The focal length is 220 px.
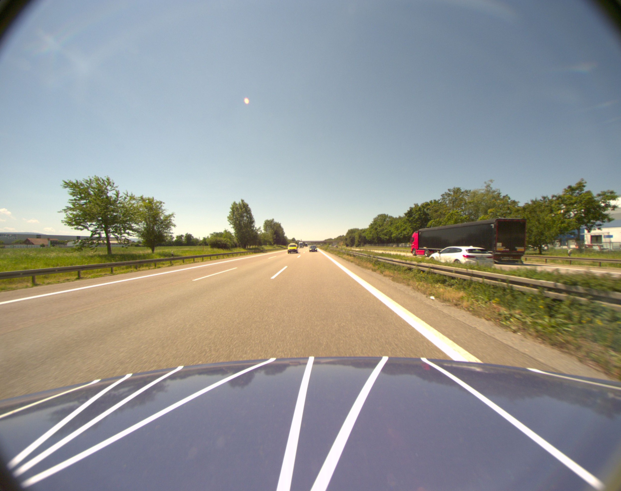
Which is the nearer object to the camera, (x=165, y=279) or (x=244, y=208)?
(x=165, y=279)

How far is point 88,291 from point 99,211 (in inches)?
547

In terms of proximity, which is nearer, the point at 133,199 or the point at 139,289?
the point at 139,289

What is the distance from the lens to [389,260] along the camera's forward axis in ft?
40.6

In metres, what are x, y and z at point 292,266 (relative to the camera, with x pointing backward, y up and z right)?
(-16.96, -1.44, -1.51)

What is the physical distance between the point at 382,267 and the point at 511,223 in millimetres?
12976

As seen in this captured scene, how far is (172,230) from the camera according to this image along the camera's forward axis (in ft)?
92.7

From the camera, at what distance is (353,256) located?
24.1 m

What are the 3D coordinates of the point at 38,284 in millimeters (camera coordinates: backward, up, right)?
(-11261, -1875, -14115)

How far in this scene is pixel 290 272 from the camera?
13.4 metres

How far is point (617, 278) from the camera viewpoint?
38.7 feet

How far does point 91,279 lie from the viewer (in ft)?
40.4

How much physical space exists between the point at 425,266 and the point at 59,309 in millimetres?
11966

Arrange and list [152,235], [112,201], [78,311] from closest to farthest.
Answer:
[78,311], [112,201], [152,235]

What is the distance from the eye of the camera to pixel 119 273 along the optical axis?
46.9 ft

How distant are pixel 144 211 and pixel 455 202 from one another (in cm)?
6427

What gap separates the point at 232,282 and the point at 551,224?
2309cm

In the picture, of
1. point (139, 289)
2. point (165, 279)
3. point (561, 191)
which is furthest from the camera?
point (561, 191)

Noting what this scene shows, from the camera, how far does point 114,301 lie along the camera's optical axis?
7.20 m

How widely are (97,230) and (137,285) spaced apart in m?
14.1

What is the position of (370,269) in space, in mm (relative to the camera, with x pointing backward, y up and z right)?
(-13560, -1332, 3631)

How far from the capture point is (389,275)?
10636 millimetres

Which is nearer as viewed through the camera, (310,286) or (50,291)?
(310,286)
